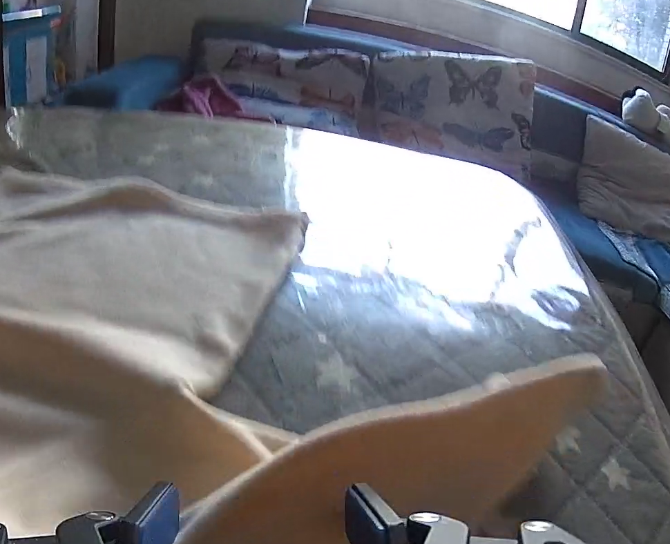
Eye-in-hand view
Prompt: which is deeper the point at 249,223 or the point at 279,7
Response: the point at 279,7

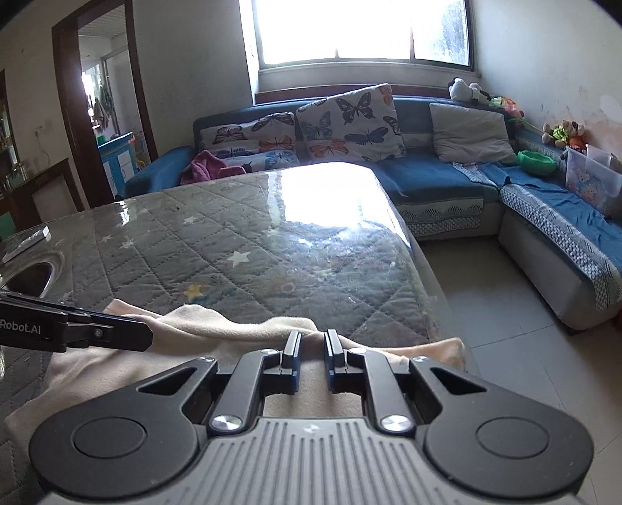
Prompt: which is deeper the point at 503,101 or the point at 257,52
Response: the point at 257,52

